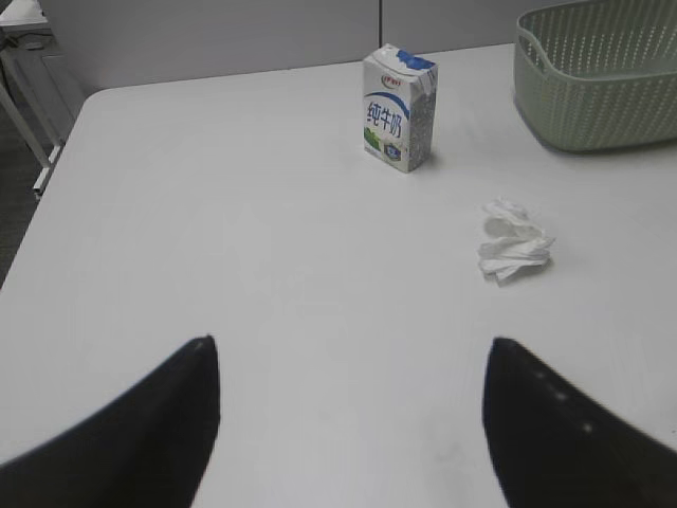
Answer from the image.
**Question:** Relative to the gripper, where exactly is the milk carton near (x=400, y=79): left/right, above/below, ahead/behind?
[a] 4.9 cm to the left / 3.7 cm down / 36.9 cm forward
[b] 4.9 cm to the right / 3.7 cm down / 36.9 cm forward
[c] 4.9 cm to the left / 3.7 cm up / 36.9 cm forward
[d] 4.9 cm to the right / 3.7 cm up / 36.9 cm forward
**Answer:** d

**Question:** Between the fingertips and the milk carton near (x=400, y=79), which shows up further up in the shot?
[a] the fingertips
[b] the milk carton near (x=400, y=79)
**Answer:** b

